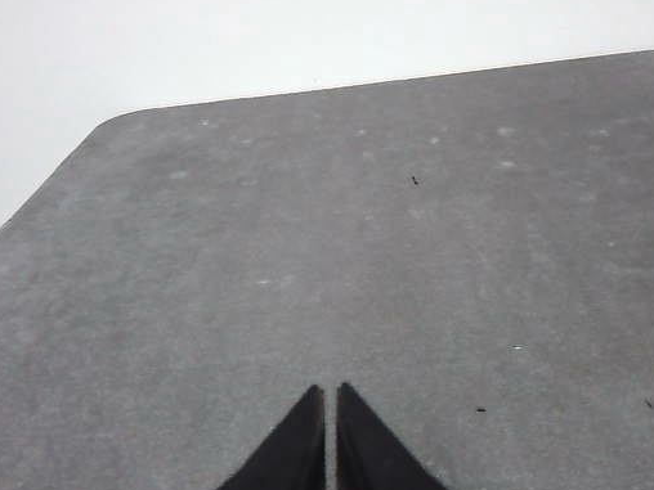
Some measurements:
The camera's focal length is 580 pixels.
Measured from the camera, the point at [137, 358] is 32.5 cm away.
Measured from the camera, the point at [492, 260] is 36.6 cm away.
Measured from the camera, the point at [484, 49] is 70.0 cm away.
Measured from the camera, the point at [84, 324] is 36.0 cm away.
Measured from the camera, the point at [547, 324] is 30.9 cm away.
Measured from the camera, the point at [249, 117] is 67.2 cm away.
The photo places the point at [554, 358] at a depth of 28.8 cm.
